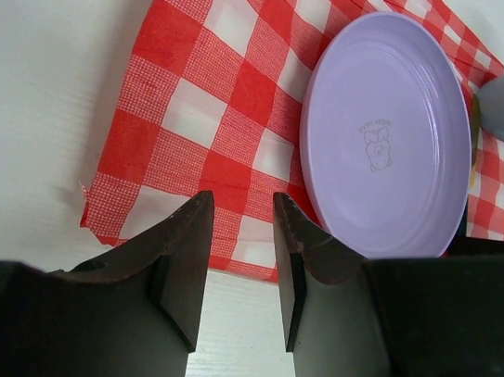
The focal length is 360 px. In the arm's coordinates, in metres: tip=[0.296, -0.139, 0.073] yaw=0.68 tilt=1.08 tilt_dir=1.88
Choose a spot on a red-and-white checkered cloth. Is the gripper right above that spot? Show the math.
Red-and-white checkered cloth: pixel (248, 7)
Going straight down, the gripper lands at: (188, 197)
Gap right in the image ≈ 0.022 m
Gap up in the image ≈ 0.103 m
Image right, in the arm's axes = (cos(yaw), sin(yaw)) = (cos(0.68), sin(0.68)) = (0.778, 0.629)
Image up, in the arm's axes = (-sin(yaw), cos(yaw)) = (-0.629, 0.778)
Move = gap right * image right + gap up * image up = 0.022 * (0.778, 0.629) + 0.103 * (-0.629, 0.778) = (-0.048, 0.094) m
New position = tip + move = (0.296, -0.139) + (-0.048, 0.094) = (0.248, -0.045) m
Distance to move = sqrt((-0.048)^2 + 0.094^2) = 0.106 m
Lined up (within 0.02 m)? 0.106 >= 0.02, so no
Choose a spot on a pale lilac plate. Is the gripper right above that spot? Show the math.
Pale lilac plate: pixel (386, 132)
Going straight down, the gripper lands at: (188, 197)
Gap right in the image ≈ 0.168 m
Gap up in the image ≈ 0.049 m
Image right, in the arm's axes = (cos(yaw), sin(yaw)) = (cos(0.68), sin(0.68)) = (0.778, 0.629)
Image up, in the arm's axes = (-sin(yaw), cos(yaw)) = (-0.629, 0.778)
Move = gap right * image right + gap up * image up = 0.168 * (0.778, 0.629) + 0.049 * (-0.629, 0.778) = (0.100, 0.144) m
New position = tip + move = (0.296, -0.139) + (0.100, 0.144) = (0.396, 0.005) m
Distance to move = sqrt(0.100^2 + 0.144^2) = 0.175 m
Lined up (within 0.02 m)? 0.175 >= 0.02, so no
